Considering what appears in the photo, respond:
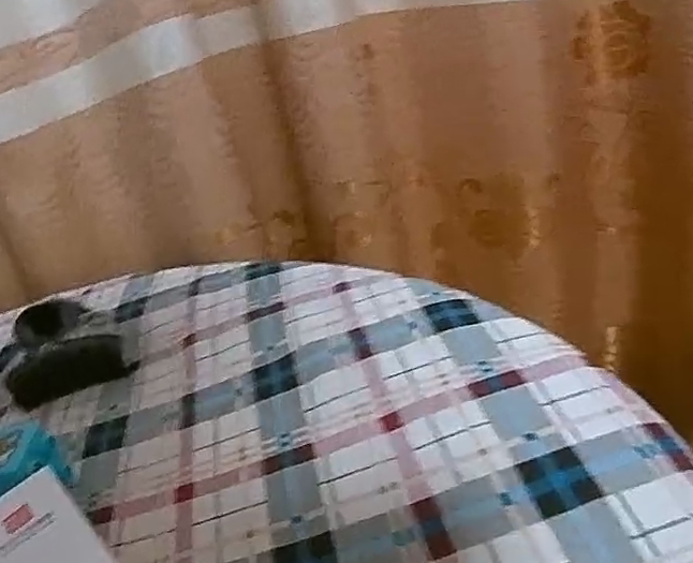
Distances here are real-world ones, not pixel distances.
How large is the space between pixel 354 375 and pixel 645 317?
0.482 meters

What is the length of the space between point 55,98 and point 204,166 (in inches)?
4.72

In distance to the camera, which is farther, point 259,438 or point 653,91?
point 653,91

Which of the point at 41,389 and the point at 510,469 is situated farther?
the point at 41,389

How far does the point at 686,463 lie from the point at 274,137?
376 millimetres

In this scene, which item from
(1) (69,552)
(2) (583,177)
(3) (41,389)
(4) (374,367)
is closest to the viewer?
(1) (69,552)

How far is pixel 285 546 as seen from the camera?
19.4 centimetres

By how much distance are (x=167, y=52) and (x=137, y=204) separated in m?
0.115

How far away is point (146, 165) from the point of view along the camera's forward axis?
0.430 metres

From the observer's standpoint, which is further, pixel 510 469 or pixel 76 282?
pixel 76 282

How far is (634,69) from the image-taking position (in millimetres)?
539

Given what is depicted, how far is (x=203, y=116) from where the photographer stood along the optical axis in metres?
0.408

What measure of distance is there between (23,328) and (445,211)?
0.372 m

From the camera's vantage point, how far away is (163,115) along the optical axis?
40.4cm

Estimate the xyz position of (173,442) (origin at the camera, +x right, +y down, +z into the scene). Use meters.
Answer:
(-0.072, 0.065, 0.260)

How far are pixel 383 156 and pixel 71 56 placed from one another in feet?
0.780

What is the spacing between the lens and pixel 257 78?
468 mm

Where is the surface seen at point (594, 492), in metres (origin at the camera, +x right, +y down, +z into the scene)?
(0.075, 0.060, 0.179)

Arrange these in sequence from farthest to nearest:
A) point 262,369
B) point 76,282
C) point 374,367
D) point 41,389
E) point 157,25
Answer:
point 76,282 > point 157,25 > point 41,389 > point 262,369 > point 374,367

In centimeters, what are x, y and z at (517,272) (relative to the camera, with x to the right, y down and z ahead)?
(15.4, -1.1, 58.6)

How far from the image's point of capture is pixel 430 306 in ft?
0.971

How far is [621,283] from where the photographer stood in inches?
24.89

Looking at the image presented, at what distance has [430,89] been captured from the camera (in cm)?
52.5
